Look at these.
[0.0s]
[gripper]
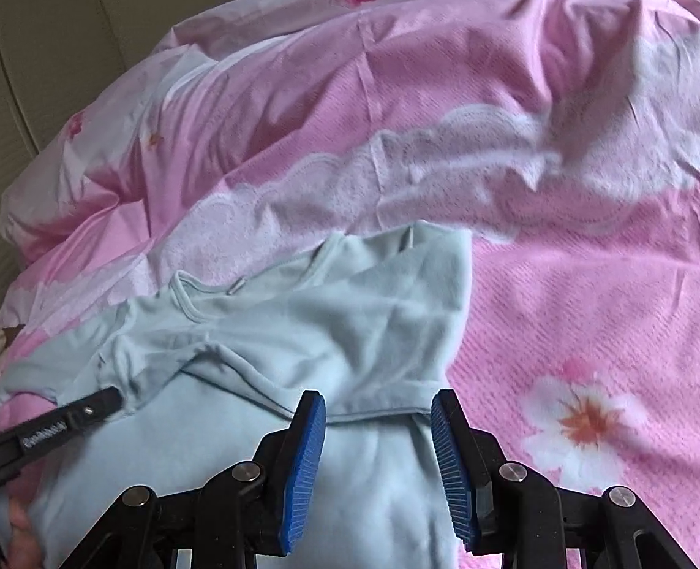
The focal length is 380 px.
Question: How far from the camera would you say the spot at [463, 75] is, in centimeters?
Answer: Approximately 26.8 centimeters.

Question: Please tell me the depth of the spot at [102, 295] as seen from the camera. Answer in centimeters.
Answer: 37.0 centimeters.

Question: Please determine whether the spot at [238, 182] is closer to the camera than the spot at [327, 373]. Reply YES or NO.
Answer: NO.

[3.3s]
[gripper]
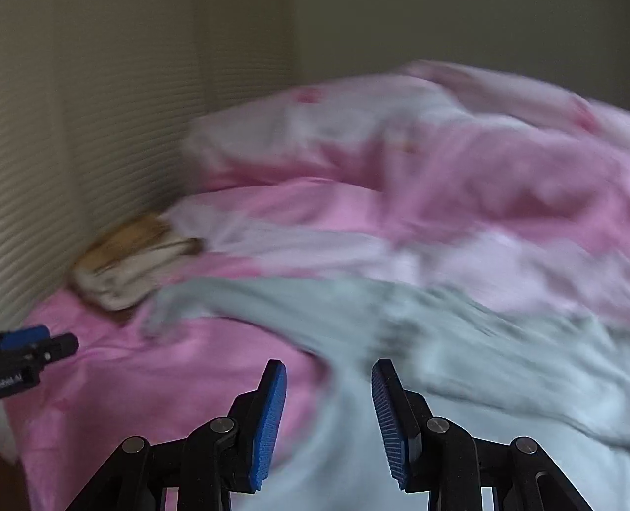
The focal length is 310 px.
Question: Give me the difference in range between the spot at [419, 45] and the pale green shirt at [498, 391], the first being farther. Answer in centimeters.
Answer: Around 142.2 centimeters deeper.

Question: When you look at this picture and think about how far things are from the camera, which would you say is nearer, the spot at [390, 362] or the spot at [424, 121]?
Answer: It's the spot at [390, 362].

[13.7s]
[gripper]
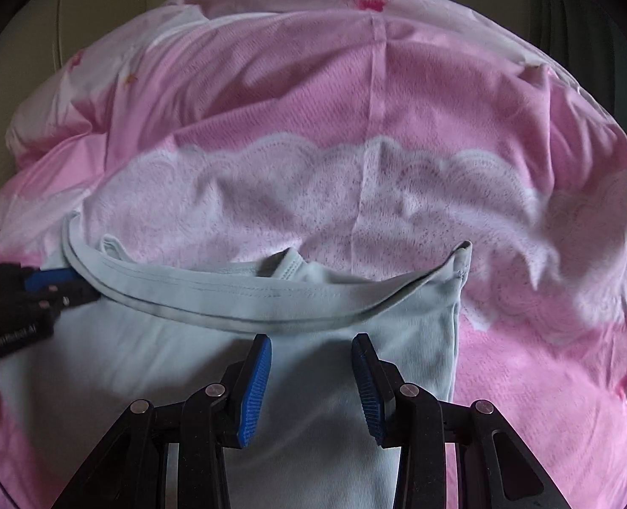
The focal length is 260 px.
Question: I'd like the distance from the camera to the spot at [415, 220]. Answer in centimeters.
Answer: Somewhere near 15.3 centimeters.

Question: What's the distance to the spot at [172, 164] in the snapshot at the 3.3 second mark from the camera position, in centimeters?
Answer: I'd estimate 133.8 centimeters.

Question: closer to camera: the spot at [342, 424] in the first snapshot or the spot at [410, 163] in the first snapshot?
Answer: The spot at [342, 424] in the first snapshot is nearer the lens.

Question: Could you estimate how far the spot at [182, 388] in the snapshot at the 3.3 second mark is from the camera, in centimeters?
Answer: Maybe 23.4 centimeters.

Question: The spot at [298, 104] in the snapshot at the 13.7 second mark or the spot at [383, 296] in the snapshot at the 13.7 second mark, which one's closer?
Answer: the spot at [383, 296] in the snapshot at the 13.7 second mark

